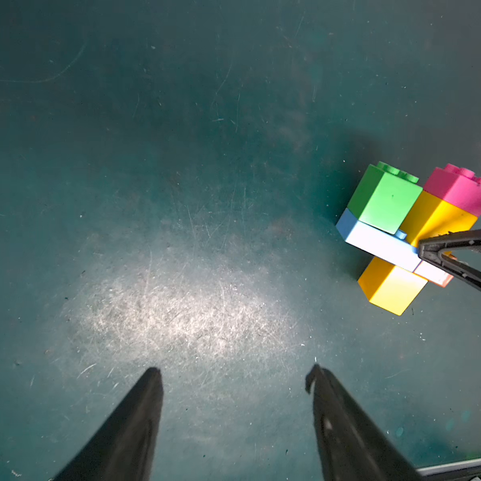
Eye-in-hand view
### What lateral and vertical jog brings the TCP onto the line toward the pink brick at [459, 188], in cm? A rough figure will do.
Approximately 16 cm to the right and 3 cm up.

### distance left right from fingers to the blue crossbar, in cm? A rough figure will do.
Approximately 11 cm to the right.

### Would the hand remain short of the yellow end brick at [391, 288] following a 10 cm forward move along its axis? True or false?
True

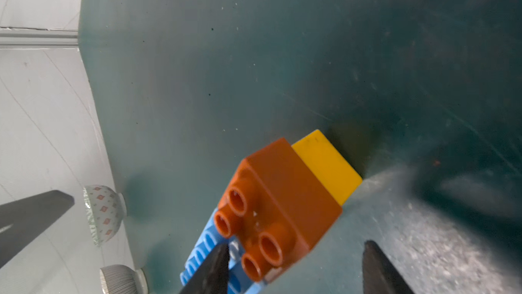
### What lateral and vertical jog brings the TCP onto the line toward the orange brick at [282, 201], in cm? A rough figure will do.
Approximately 0 cm to the left and 3 cm up.

